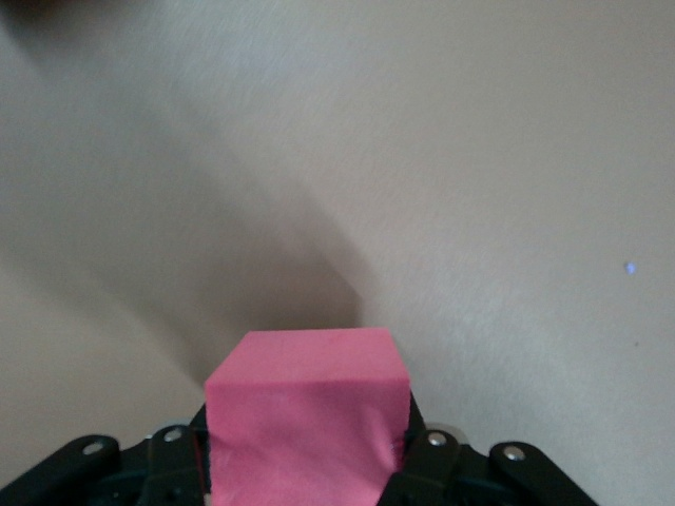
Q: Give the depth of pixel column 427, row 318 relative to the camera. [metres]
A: 0.194m
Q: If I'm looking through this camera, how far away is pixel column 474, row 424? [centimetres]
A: 20.6cm
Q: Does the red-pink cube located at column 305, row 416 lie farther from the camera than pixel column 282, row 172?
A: no
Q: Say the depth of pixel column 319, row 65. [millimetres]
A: 171mm
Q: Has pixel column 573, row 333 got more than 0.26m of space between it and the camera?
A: no
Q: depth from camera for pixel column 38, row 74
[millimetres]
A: 166mm
